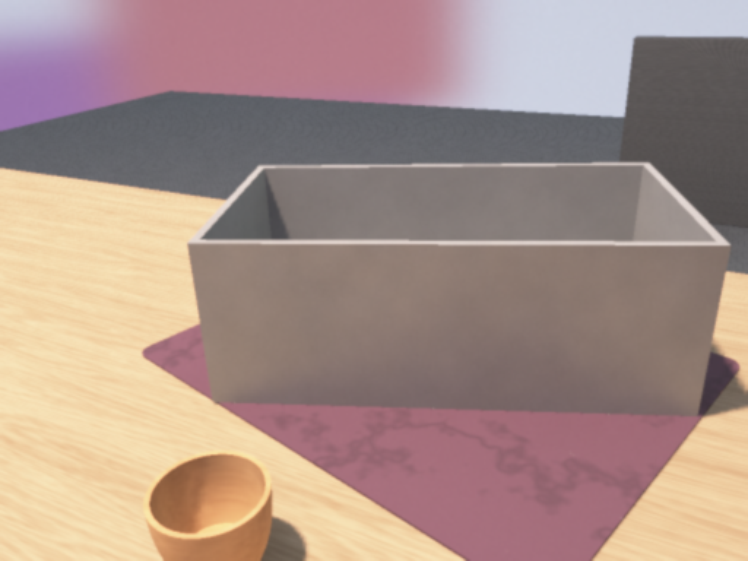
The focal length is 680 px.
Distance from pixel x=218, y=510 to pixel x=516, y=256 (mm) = 169 millimeters
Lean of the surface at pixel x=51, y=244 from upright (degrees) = 90°
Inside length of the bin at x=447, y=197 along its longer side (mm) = 238 millimeters
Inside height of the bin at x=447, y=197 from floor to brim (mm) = 87 millimeters
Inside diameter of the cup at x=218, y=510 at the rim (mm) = 42 millimeters
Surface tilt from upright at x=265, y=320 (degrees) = 0°
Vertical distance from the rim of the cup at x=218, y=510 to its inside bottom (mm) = 30 millimeters
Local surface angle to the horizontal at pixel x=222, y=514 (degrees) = 68°
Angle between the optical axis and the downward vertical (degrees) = 65°
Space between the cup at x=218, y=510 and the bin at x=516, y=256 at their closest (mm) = 81 millimeters
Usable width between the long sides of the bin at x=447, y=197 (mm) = 128 millimeters
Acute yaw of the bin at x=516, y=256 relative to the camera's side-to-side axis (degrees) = 6°
